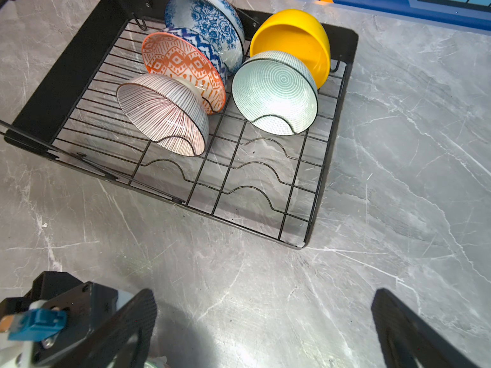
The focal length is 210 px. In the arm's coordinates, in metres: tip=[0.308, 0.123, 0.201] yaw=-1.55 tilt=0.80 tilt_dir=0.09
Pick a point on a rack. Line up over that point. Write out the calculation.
Rack: pixel (68, 76)
Where the gripper would land: (276, 271)
Error right in the image ≈ -0.315 m
Error up in the image ≈ 0.266 m
Image right, in the arm's axes = (cos(yaw), sin(yaw)) = (cos(-1.55), sin(-1.55)) = (0.021, -1.000)
Image up, in the arm's axes = (-sin(yaw), cos(yaw)) = (1.000, 0.021)
Move = error right * image right + error up * image up = -0.315 * (0.021, -1.000) + 0.266 * (1.000, 0.021) = (0.259, 0.321) m
Goal = tip + move = (0.308, 0.123) + (0.259, 0.321) = (0.567, 0.444) m
Distance to move = sqrt(0.259^2 + 0.321^2) = 0.412 m
Lined up before moving (within 0.02 m)? 0.412 >= 0.02, so no
